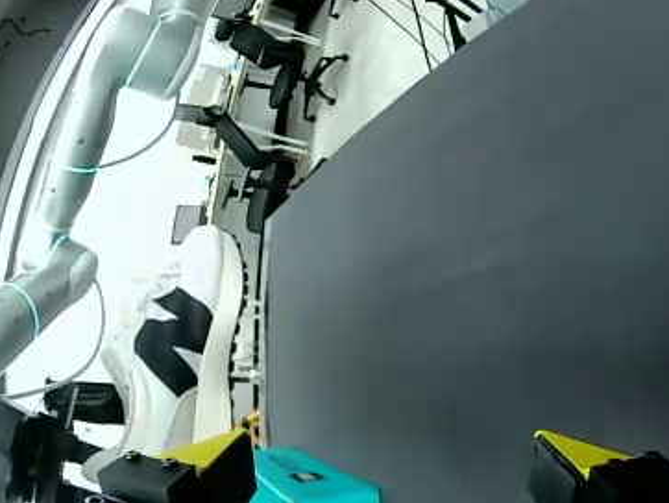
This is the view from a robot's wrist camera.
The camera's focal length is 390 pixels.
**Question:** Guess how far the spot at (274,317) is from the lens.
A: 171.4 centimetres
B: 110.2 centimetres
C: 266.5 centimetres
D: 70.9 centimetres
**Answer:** B

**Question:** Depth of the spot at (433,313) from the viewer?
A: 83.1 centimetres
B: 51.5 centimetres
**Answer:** B

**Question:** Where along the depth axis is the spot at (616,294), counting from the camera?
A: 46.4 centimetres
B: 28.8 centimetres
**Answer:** B

